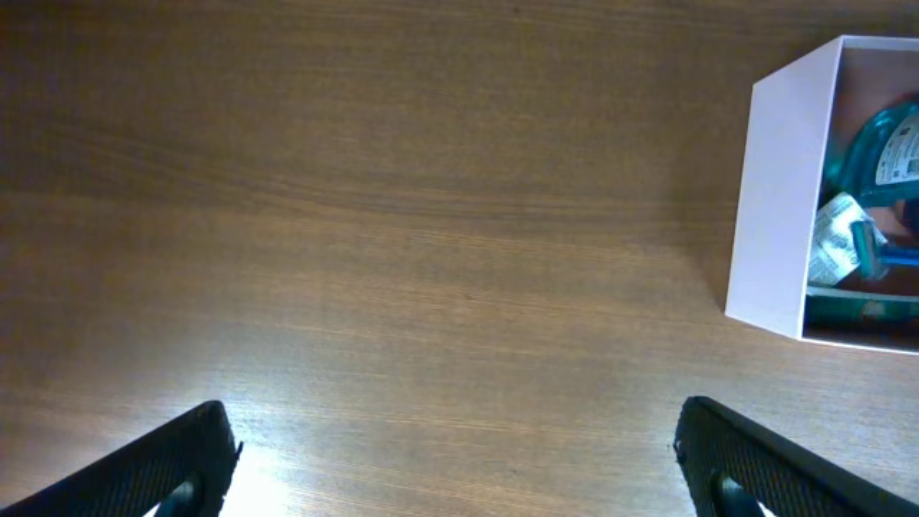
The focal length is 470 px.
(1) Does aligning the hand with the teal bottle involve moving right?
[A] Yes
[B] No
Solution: A
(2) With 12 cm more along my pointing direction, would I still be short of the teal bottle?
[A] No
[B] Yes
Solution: B
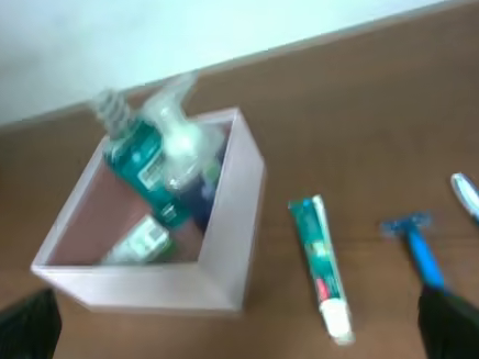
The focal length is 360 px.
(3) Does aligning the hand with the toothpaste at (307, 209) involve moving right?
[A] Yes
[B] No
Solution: A
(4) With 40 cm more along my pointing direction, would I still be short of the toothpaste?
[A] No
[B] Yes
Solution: A
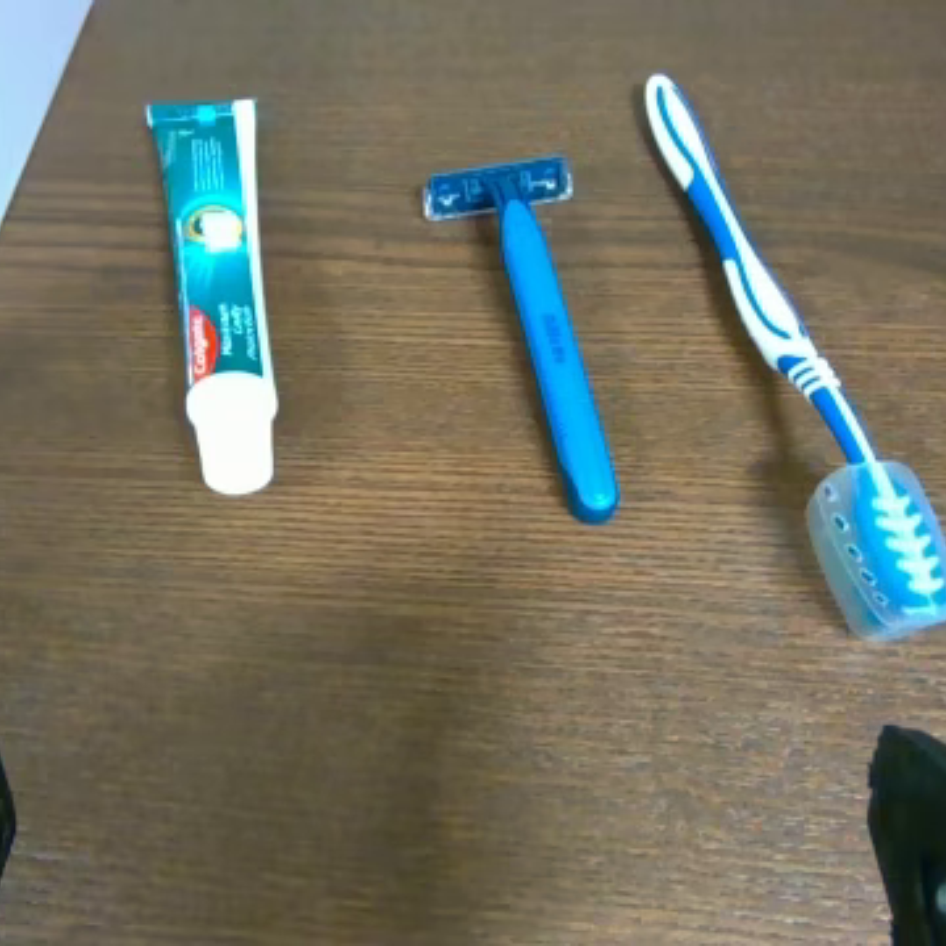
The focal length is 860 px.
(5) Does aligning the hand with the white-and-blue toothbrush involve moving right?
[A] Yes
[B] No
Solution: A
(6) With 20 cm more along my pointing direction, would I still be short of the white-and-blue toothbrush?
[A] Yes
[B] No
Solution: B
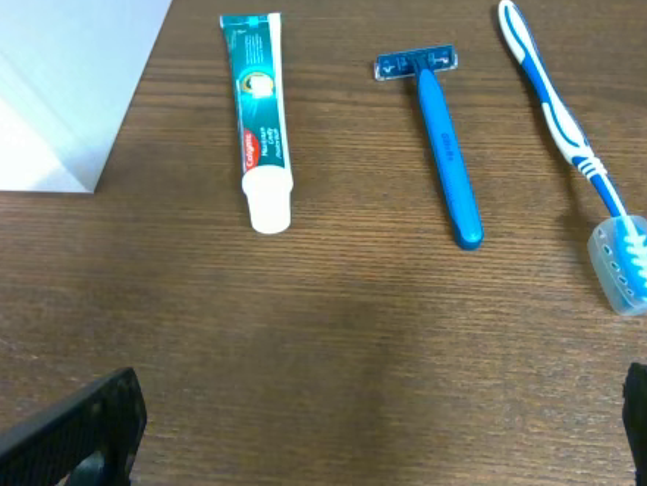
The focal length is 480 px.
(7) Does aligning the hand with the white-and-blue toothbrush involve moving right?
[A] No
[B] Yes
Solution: B
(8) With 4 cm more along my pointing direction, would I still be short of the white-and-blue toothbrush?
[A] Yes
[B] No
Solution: A
